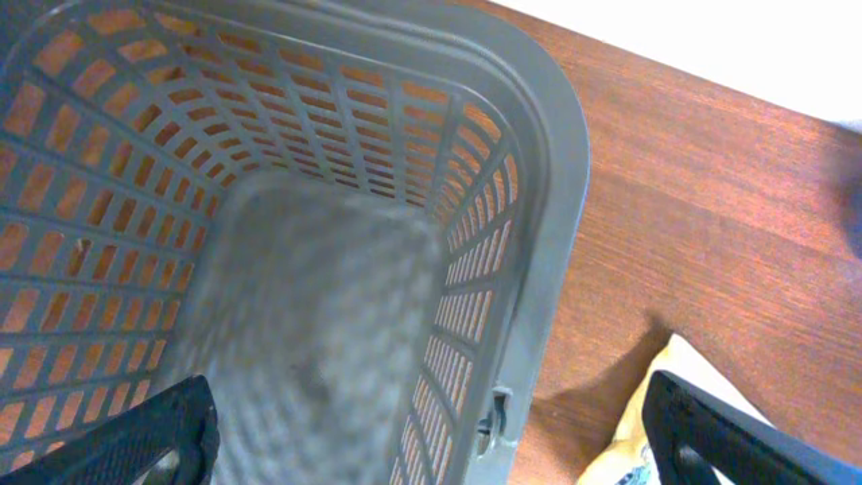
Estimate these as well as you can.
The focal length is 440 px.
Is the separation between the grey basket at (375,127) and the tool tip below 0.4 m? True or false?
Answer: True
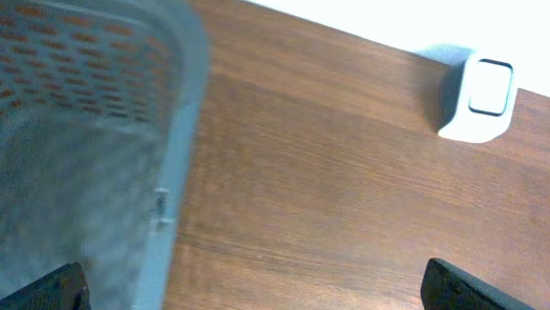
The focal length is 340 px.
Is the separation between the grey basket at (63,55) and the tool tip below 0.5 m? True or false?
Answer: True
